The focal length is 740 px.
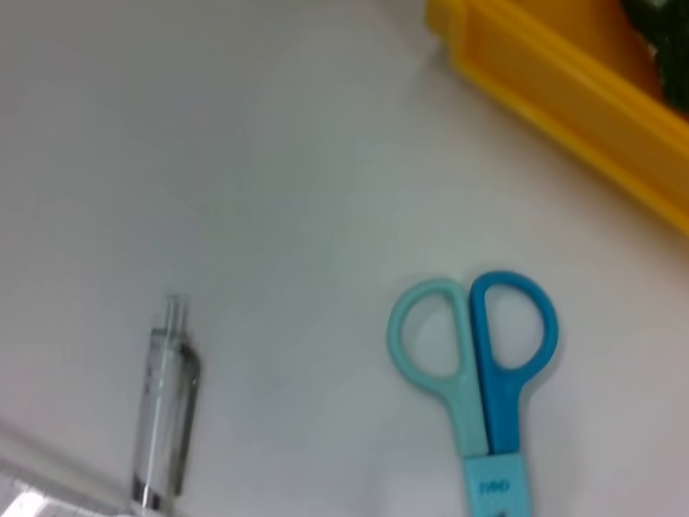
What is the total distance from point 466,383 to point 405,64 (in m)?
0.108

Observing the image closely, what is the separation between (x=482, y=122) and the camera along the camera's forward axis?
24.4 cm

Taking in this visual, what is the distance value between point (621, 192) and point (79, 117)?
0.181 meters

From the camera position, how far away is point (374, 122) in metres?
0.246

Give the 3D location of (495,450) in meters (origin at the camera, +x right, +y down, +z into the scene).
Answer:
(0.045, 0.057, 0.220)

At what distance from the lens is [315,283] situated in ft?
0.779

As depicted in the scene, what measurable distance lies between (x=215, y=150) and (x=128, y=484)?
0.109 meters

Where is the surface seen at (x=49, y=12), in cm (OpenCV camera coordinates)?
(-10.2, -8.5, 26.0)

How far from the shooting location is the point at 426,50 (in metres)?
0.250

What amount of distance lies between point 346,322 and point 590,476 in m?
0.087

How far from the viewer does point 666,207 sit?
20.7 cm

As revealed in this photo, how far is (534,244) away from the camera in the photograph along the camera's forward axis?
0.236 meters

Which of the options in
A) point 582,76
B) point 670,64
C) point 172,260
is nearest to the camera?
point 582,76

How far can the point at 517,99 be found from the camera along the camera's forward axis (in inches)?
8.54

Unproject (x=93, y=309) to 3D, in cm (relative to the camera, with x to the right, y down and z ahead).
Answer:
(-8.0, 1.6, 24.0)

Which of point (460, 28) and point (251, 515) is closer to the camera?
point (460, 28)

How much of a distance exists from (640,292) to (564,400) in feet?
0.138

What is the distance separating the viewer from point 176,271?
0.789 ft

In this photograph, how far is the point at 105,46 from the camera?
0.256 metres

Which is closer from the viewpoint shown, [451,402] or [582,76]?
[582,76]

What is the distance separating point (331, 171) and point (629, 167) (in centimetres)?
9.3

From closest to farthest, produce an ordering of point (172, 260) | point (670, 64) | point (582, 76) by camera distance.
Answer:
1. point (582, 76)
2. point (670, 64)
3. point (172, 260)
